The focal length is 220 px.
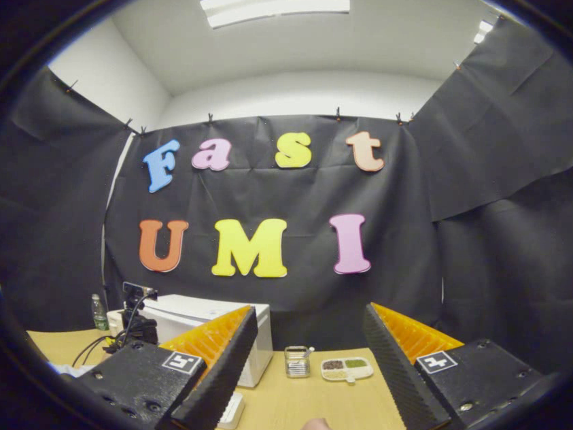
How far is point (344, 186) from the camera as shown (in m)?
1.072

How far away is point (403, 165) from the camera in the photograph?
1.060 m

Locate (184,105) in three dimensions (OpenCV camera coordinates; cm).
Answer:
(-113.1, -135.7, 192.6)

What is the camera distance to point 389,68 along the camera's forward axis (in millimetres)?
1755

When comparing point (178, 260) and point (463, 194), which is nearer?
point (463, 194)

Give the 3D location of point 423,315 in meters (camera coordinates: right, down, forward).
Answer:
(0.655, 0.548, 0.802)

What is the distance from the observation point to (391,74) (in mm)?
1803

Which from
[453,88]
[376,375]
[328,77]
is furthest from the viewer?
[328,77]

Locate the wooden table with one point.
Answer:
(306, 408)

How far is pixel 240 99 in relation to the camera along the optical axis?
5.977ft

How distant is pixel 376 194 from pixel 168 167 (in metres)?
1.172

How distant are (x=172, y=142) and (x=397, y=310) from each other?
164.6cm

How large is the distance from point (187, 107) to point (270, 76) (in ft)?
3.124

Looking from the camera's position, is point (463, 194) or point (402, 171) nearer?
point (463, 194)

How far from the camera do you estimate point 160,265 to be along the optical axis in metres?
0.995

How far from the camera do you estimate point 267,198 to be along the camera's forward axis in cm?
110.0

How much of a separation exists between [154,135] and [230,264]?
3.717 feet

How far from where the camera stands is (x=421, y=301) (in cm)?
82.6
